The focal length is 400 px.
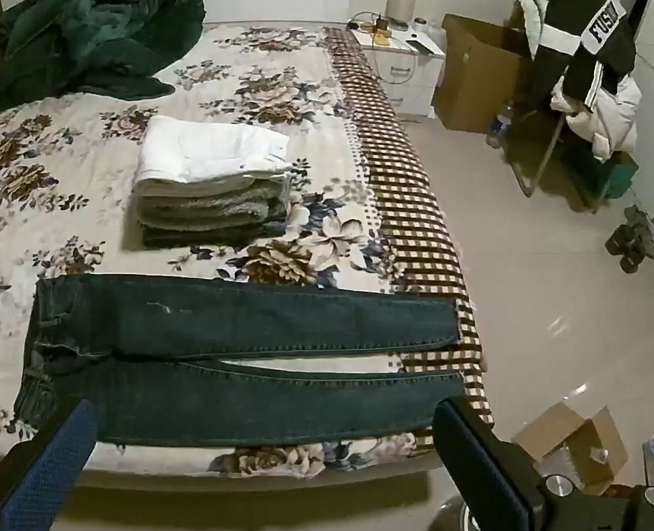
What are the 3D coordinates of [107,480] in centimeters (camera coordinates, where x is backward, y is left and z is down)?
(-64.4, 43.2, 44.1)

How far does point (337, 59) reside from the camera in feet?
4.923

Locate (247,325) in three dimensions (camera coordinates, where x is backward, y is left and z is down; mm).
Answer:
(-755, 151, 114)

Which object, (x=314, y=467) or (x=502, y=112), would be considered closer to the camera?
(x=314, y=467)

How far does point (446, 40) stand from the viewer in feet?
6.437

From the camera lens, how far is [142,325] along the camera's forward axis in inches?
27.67

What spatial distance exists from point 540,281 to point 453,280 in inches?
38.90

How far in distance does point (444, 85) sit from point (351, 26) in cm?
62.4

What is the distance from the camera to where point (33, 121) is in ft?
3.488

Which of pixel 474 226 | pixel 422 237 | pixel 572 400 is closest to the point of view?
pixel 422 237

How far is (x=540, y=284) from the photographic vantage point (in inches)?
63.09

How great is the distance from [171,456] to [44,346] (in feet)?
1.136

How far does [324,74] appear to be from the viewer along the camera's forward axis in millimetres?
1393

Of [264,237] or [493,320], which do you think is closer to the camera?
[264,237]

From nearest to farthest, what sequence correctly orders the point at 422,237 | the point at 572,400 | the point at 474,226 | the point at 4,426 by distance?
1. the point at 4,426
2. the point at 422,237
3. the point at 572,400
4. the point at 474,226

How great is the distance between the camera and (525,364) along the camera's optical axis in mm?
1365

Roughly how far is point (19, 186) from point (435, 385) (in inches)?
46.71

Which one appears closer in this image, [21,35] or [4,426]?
[4,426]

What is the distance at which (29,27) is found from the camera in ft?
3.751

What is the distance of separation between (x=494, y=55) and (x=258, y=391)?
1934mm

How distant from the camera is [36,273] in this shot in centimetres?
74.1

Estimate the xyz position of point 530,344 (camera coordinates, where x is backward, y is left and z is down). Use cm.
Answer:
(-141.8, -80.8, 29.5)

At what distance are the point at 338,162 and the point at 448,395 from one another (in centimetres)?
64.3
